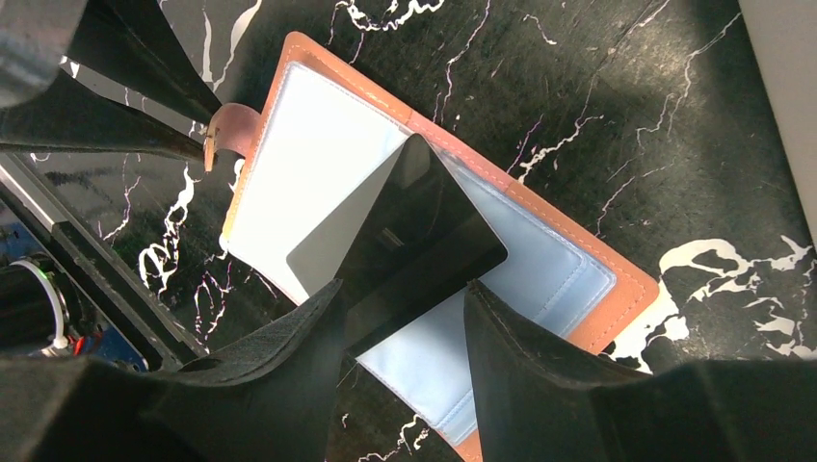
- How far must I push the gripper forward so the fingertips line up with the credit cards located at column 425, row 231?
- About 2.0 centimeters
